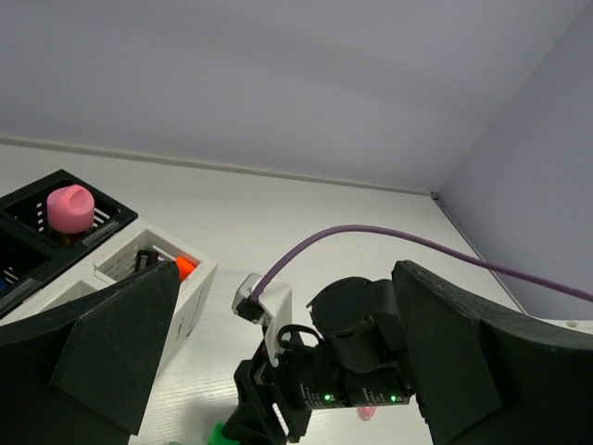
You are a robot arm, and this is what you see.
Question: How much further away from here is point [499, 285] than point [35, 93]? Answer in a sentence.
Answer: It's 10.0 inches deeper.

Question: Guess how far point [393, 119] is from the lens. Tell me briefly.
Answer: Looks like 33.0 inches.

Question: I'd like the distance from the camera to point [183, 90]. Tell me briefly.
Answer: Roughly 25.7 inches from the viewpoint.

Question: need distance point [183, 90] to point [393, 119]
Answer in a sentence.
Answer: The distance is about 18.4 inches.

